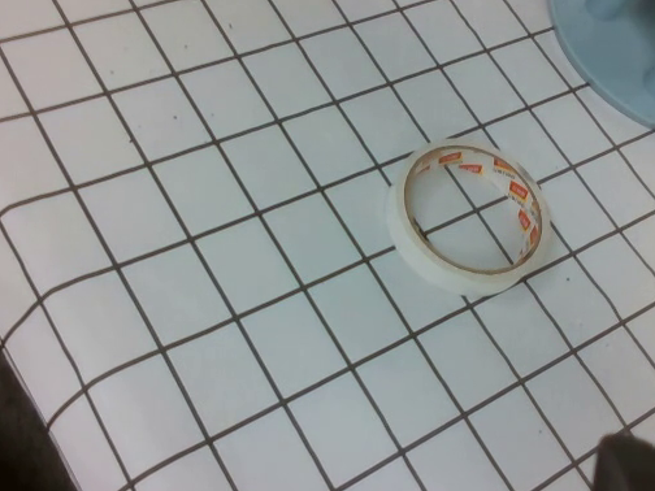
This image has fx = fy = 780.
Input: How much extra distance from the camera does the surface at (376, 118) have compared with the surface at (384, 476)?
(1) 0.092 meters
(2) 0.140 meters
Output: 1
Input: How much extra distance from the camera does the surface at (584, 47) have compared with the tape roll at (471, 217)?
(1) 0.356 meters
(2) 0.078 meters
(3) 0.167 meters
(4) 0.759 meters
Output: 2
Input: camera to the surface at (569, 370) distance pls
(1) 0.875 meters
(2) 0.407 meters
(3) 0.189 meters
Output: 2
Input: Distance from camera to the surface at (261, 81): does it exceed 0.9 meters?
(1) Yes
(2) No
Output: 2
